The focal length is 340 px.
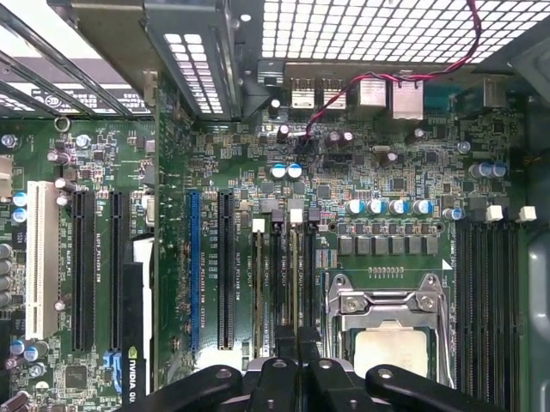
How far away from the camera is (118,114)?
7.63 inches

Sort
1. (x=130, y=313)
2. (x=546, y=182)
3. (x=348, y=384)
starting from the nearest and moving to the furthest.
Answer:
1. (x=348, y=384)
2. (x=130, y=313)
3. (x=546, y=182)

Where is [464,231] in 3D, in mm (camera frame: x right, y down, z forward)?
(116, 12, 205)

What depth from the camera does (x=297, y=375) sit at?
116mm

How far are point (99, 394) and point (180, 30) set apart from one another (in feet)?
0.657

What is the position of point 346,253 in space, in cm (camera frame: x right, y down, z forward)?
(4.3, 2.5, 19.8)

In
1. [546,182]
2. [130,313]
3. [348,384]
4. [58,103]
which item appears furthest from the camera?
[546,182]

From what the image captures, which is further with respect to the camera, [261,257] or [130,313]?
[261,257]

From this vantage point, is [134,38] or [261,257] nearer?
[134,38]

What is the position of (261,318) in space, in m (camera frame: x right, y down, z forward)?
(-0.007, 0.063, 0.199)

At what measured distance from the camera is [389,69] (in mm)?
176

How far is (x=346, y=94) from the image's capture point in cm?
19.2

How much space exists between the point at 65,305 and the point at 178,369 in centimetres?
8.0

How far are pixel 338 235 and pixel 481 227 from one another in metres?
0.088

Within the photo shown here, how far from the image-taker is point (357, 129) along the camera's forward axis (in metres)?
0.207

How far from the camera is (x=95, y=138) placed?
0.199 m

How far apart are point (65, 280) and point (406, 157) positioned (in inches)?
8.47

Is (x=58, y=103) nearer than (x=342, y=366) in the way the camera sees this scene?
No

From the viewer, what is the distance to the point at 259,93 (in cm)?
19.8

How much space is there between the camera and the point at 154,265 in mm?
130

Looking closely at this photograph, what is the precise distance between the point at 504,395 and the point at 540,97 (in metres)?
0.182

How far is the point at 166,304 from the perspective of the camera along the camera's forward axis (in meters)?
0.140

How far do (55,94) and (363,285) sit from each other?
0.638 feet
